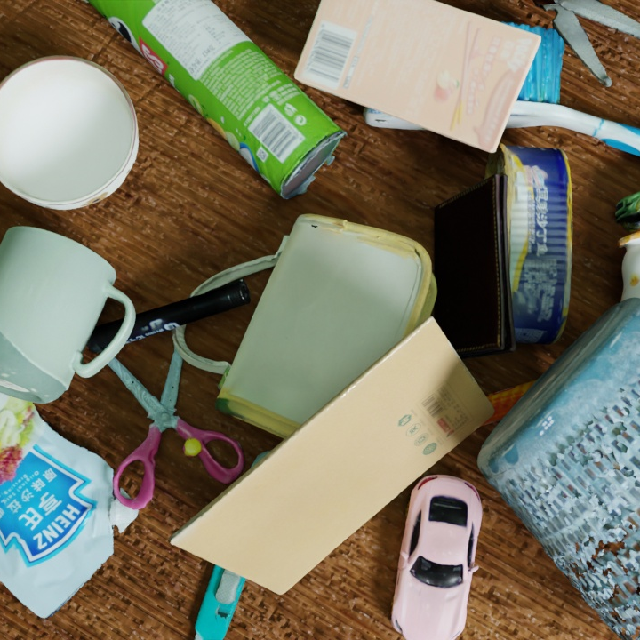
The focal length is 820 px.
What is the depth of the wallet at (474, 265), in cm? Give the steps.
Edges: (466, 190), (476, 356)
Real size ≈ 12.0 cm
Size in pixels = √((476 − 466)² + (356 − 190)²) = 166 px
Distance = focal length × real size ÷ size in pixels = 820 × 12.0 ÷ 166 = 59.3 cm
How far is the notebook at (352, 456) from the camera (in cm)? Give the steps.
Edges: (214, 564), (458, 355)
Real size ≈ 21.3 cm
Size in pixels = √((458 − 214)² + (564 − 355)²) = 321 px
Distance = focal length × real size ÷ size in pixels = 820 × 21.3 ÷ 321 = 54.4 cm
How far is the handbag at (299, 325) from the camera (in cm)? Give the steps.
Edges: (217, 407), (416, 241)
Real size ≈ 19.2 cm
Size in pixels = √((416 − 217)² + (407 − 241)²) = 259 px
Distance = focal length × real size ÷ size in pixels = 820 × 19.2 ÷ 259 = 60.8 cm
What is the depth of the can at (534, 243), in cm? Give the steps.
Edges: (525, 147), (545, 343)
Real size ≈ 14.5 cm
Size in pixels = √((545 − 525)² + (343 − 147)²) = 197 px
Distance = focal length × real size ÷ size in pixels = 820 × 14.5 ÷ 197 = 60.4 cm
